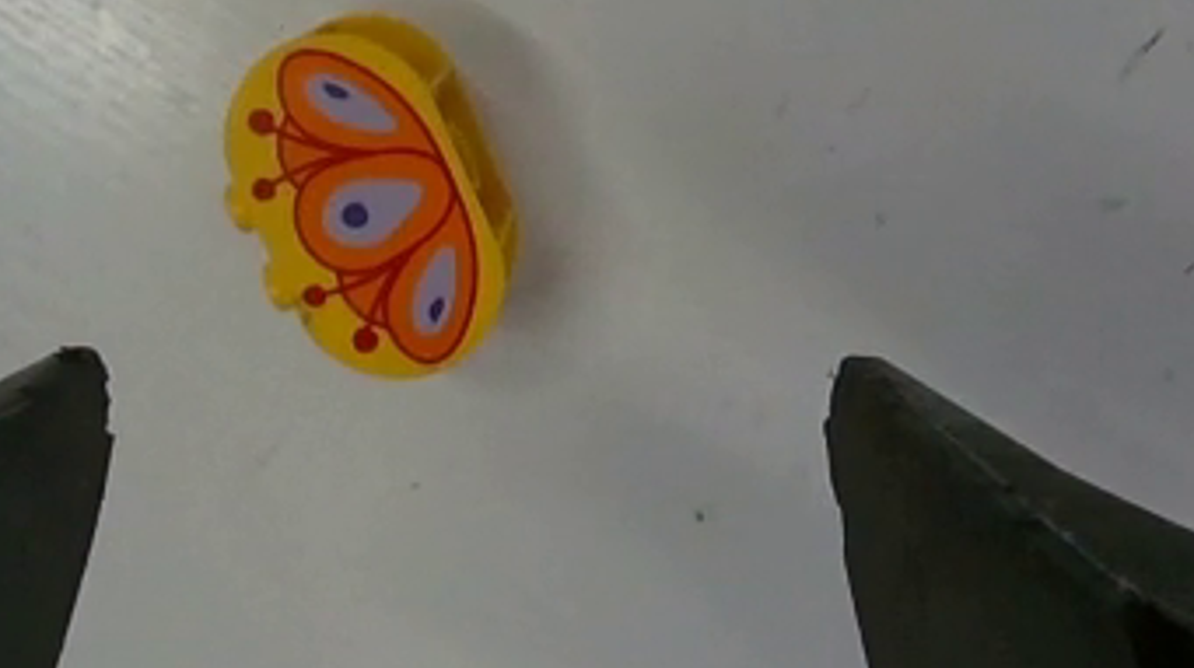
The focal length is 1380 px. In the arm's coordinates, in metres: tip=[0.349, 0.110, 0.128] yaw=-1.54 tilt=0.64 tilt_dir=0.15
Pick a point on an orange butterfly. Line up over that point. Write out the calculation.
Orange butterfly: at (369, 194)
Going straight down, the gripper lands at: (545, 163)
Error right in the image ≈ -0.028 m
Error up in the image ≈ 0.000 m
Image right, in the arm's axes = (cos(yaw), sin(yaw)) = (cos(-1.54), sin(-1.54)) = (0.031, -1.000)
Image up, in the arm's axes = (-sin(yaw), cos(yaw)) = (1.000, 0.031)
Move = error right * image right + error up * image up = -0.028 * (0.031, -1.000) + 0.000 * (1.000, 0.031) = (-0.001, 0.028) m
Goal = tip + move = (0.349, 0.110) + (-0.001, 0.028) = (0.348, 0.138) m
Length of the move = sqrt((-0.001)^2 + 0.028^2) = 0.028 m
Lined up already (within 0.02 m)? 0.028 >= 0.02, so no
